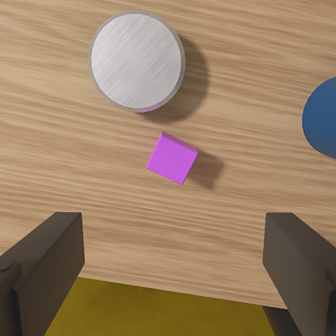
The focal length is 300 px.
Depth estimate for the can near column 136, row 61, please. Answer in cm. I'd say 26.0 cm.
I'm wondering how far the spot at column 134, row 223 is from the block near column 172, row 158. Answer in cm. Around 9.9 cm.
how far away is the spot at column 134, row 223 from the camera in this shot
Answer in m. Maybe 0.331 m.
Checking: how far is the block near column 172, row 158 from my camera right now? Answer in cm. Depth: 27.2 cm.
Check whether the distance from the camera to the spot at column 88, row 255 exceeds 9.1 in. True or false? True
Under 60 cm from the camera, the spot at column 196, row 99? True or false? True
